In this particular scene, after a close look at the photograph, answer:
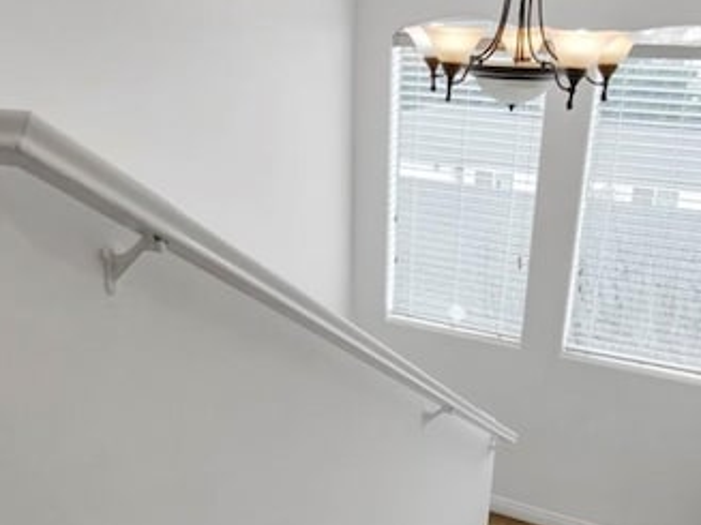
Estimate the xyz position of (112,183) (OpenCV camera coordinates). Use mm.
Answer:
(-286, -94, 899)

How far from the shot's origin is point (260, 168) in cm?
317

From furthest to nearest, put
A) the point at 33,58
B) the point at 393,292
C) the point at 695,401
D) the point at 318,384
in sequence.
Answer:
the point at 393,292 > the point at 695,401 > the point at 33,58 > the point at 318,384

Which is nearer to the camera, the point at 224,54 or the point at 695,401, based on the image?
the point at 224,54

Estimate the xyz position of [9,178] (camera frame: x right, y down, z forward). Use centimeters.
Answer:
(-39, -9, 85)

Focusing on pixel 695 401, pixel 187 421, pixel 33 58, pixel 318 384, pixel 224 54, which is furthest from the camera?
pixel 695 401

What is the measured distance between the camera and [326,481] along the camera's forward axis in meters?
1.78

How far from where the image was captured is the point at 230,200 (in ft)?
9.76

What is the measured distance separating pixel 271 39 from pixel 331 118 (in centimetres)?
70

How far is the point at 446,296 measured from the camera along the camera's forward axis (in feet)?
13.5

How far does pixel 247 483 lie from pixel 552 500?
3.15m

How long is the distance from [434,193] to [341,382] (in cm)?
232

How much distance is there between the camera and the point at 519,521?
426 cm

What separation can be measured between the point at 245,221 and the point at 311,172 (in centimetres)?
63

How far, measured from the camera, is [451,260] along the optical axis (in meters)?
4.03

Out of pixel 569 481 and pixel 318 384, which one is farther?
pixel 569 481

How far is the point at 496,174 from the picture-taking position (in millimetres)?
3788

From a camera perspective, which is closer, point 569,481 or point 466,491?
point 466,491

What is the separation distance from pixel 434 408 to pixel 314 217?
1.49 m

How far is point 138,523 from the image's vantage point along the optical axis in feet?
3.75

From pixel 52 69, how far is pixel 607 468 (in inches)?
130

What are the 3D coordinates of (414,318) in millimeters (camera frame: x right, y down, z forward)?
(371, 326, 4238)

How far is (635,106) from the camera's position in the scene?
342 cm
